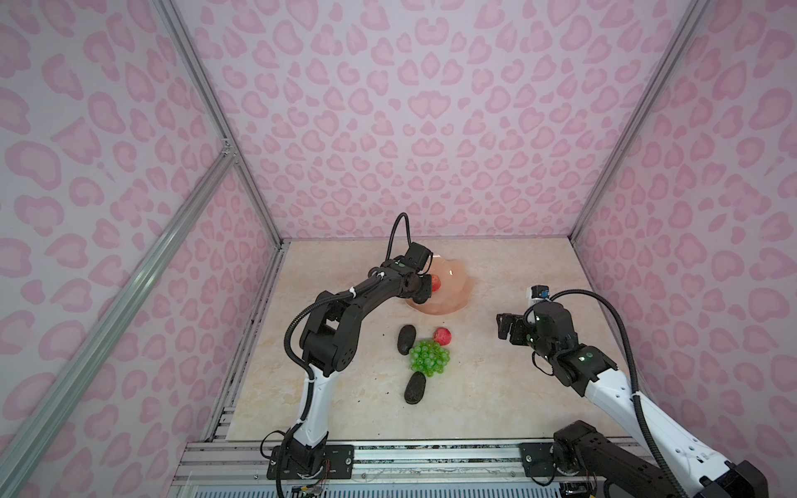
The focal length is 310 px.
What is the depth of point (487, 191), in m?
1.108
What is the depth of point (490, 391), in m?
0.857
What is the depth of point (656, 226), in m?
0.872
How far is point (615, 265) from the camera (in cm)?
104.2
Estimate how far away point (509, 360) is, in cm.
91.1
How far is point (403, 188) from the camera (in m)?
1.096
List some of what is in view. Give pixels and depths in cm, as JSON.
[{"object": "green fake grape bunch", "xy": [428, 357], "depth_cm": 86.0}]
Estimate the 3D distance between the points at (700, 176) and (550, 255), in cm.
50.4
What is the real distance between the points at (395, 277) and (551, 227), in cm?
81.7
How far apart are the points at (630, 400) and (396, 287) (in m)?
0.467
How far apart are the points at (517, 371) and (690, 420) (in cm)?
41.8
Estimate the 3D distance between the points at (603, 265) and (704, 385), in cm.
46.2
